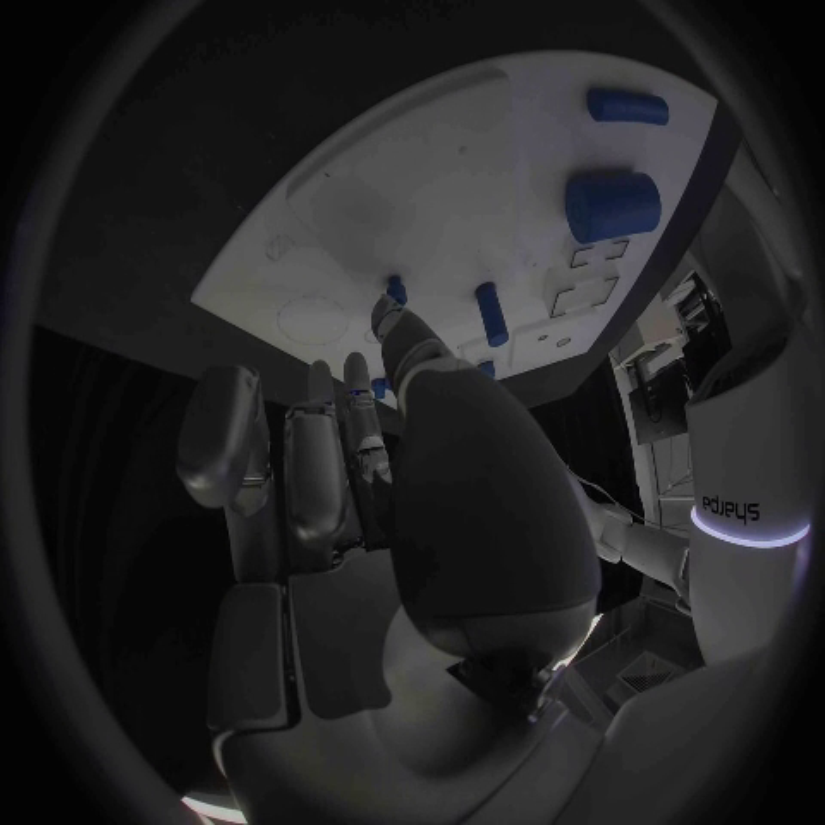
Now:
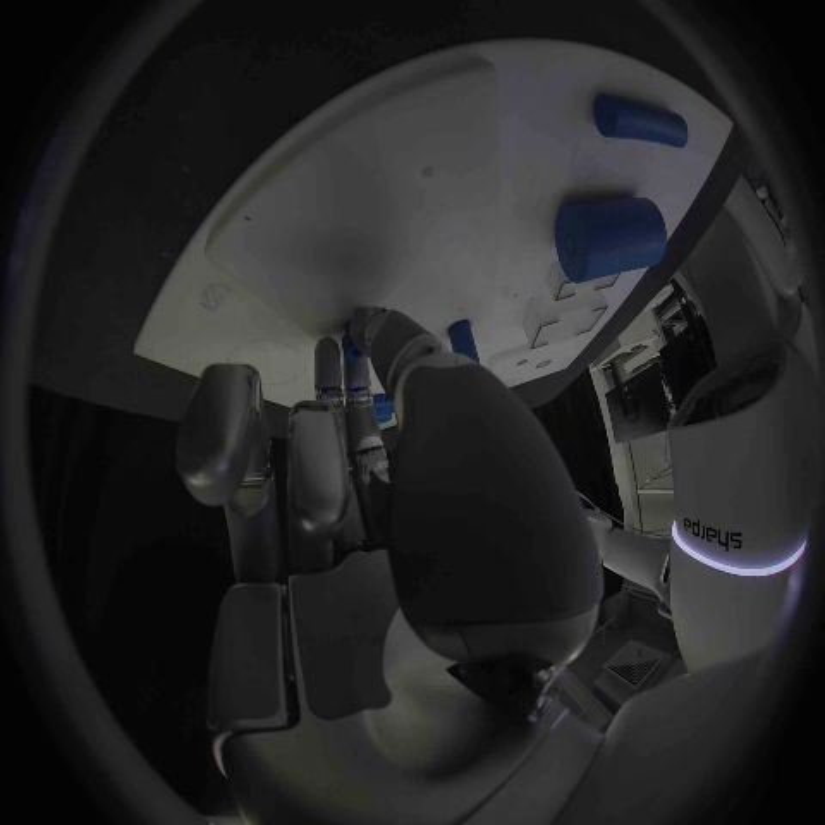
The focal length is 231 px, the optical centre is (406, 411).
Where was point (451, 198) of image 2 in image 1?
[479, 172]
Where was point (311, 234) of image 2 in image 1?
[374, 194]
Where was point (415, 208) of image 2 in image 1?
[452, 179]
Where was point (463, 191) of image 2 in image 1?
[488, 167]
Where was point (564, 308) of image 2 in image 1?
[579, 276]
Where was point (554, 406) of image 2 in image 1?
[576, 405]
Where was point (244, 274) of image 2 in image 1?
[315, 223]
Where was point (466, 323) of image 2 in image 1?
[492, 286]
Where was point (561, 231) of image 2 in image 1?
[569, 203]
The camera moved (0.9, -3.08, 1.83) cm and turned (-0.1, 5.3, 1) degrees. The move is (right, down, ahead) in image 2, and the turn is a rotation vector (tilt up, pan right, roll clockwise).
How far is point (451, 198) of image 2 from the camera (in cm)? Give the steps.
Same point in image 1: (479, 172)
Lens distortion: too large to triangulate
Depth ≈ 7.0 cm
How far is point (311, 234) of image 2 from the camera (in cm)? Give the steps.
Same point in image 1: (374, 194)
Lens distortion: too large to triangulate
Depth ≈ 7.0 cm
